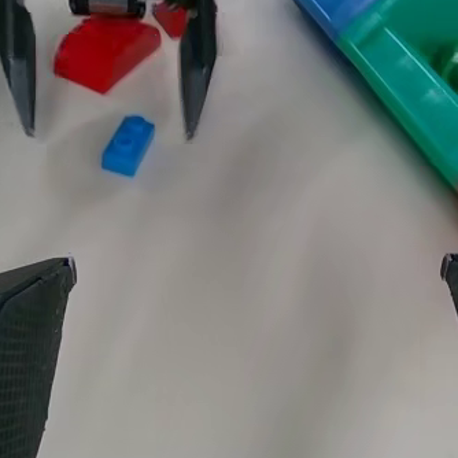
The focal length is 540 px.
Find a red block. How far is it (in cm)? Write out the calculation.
Position in the image: (104, 47)
Opposite edges: (81, 22), (127, 75)
Apparent size = √((127 - 81)² + (75 - 22)²) = 70 px
True size ≈ 3.5 cm
Depth = focal length · true size / apparent size = 540 · 3.5 / 70 = 27.0 cm
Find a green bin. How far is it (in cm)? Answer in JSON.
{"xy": [391, 40], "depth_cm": 28.6}
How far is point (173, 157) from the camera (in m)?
0.26
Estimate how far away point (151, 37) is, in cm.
30.7
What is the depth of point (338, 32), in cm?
30.8
